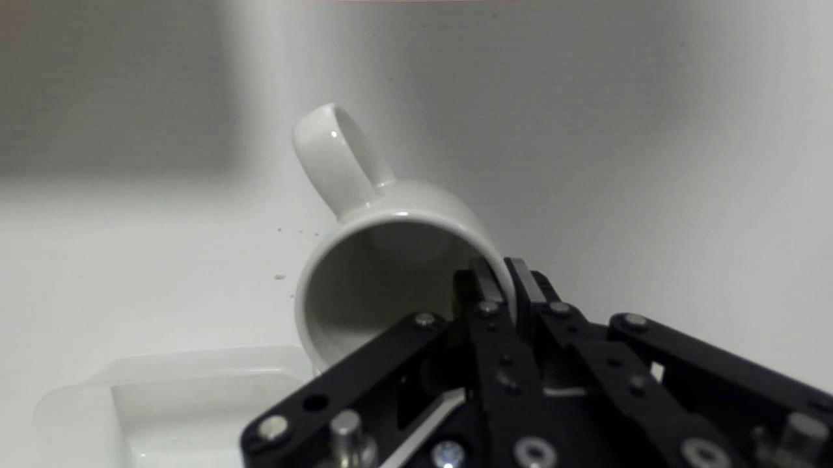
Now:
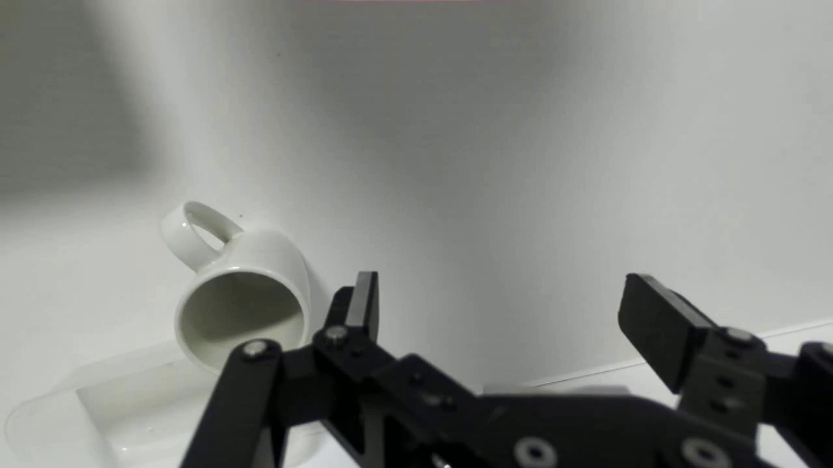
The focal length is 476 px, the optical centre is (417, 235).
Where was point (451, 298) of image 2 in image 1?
hidden
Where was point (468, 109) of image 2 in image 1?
[574, 162]
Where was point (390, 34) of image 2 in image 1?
[509, 72]
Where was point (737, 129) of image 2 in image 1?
out of view
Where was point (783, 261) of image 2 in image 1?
out of view
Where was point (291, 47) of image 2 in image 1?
[406, 70]
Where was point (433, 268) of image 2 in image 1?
hidden
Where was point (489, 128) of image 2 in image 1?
[592, 185]
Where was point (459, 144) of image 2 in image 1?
[557, 197]
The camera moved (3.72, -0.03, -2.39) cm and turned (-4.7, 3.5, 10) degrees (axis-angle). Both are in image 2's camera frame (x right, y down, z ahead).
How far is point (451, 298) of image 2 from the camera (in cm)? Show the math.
In image 1: hidden, so can't triangulate
Depth ≈ 39.7 cm
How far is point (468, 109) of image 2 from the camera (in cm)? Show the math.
In image 1: (574, 162)
Lens distortion: small
Corrected for the turn = (574, 162) rotated by (4.7, -3.5, -10) degrees = (527, 99)
Shift in x = 527 - 468 = 59 px
Pixels from centre = 527 - 417 = 110 px
Depth = (focal length * move right - pixels from centre * move ahead) / shift = (476 * 3.72 - 110 * (-2.39)) / 59 = (1770.72 - (-262.9)) / 59 = 2033.62 / 59 = 34.5 cm
